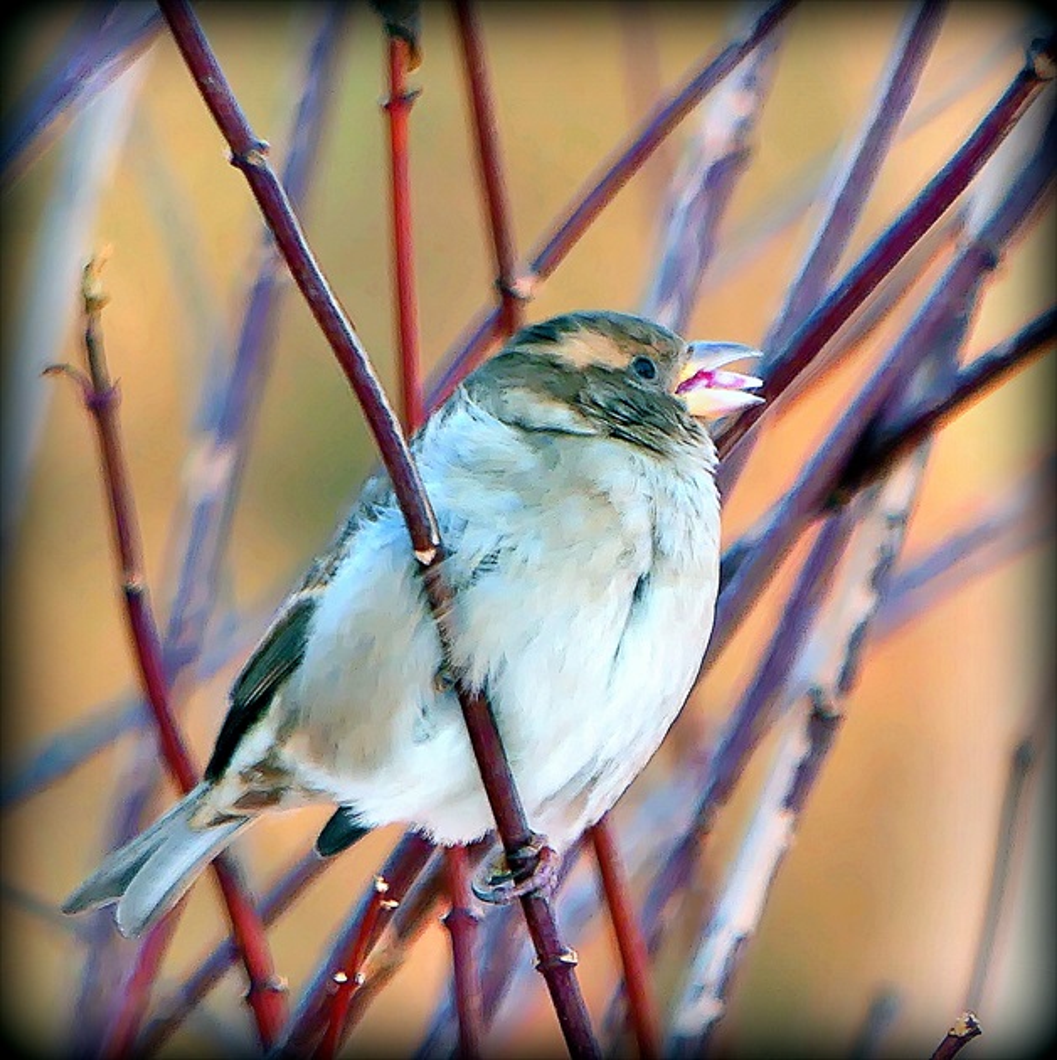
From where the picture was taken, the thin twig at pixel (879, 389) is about 42 centimeters away.
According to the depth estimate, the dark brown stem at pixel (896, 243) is 40 centimeters from the camera.
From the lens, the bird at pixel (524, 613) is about 45 centimeters away.
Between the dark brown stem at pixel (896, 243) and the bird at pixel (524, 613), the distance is 10 centimeters.
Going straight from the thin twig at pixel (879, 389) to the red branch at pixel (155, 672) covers 13 centimeters.
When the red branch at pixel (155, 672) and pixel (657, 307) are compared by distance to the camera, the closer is the red branch at pixel (155, 672).
